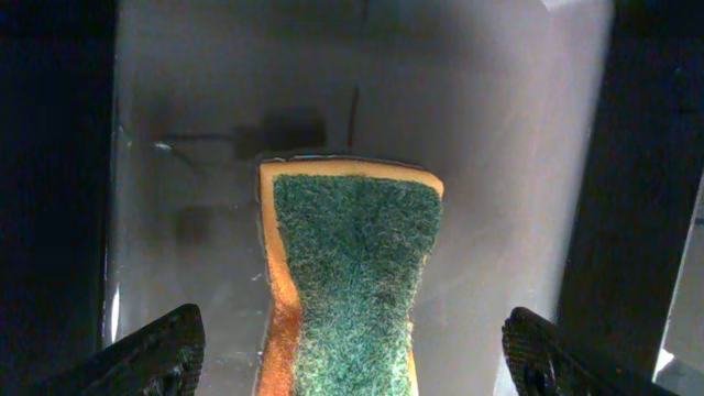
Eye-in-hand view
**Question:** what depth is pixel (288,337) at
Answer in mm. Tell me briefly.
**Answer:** Pixel (288,337) appears at a camera distance of 101mm.

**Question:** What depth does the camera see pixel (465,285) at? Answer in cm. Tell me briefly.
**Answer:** The distance between the lens and pixel (465,285) is 14cm.

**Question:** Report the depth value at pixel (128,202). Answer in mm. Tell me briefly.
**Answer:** The estimated depth of pixel (128,202) from the camera is 113mm.

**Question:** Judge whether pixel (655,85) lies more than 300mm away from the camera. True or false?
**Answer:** false

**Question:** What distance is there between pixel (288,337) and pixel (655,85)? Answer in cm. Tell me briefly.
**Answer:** A string stretched from pixel (288,337) to pixel (655,85) would measure 15cm.

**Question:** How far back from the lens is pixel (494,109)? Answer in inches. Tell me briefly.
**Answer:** The distance between the lens and pixel (494,109) is 5in.

